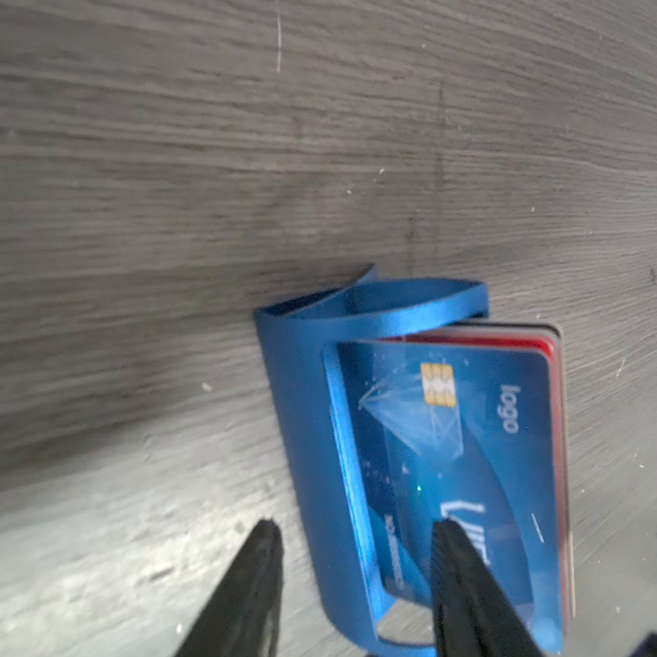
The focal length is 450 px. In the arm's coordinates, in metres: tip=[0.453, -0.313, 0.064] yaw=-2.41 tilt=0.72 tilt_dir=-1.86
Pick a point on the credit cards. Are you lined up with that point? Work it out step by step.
Credit cards: pixel (461, 436)
Going straight down, the gripper lands at: (247, 469)
Offset right in the image ≈ 0.035 m
Offset up in the image ≈ 0.015 m
Image right, in the arm's axes = (cos(yaw), sin(yaw)) = (cos(-2.41), sin(-2.41)) = (-0.744, -0.668)
Image up, in the arm's axes = (-sin(yaw), cos(yaw)) = (0.668, -0.744)
Move = offset right × image right + offset up × image up = 0.035 × (-0.744, -0.668) + 0.015 × (0.668, -0.744) = (-0.016, -0.035) m
Target = tip + move = (0.453, -0.313) + (-0.016, -0.035) = (0.437, -0.348) m
Distance to move = √((-0.016)² + (-0.035)²) = 0.038 m
Lined up (within 0.02 m)? 0.038 ≥ 0.02, so no
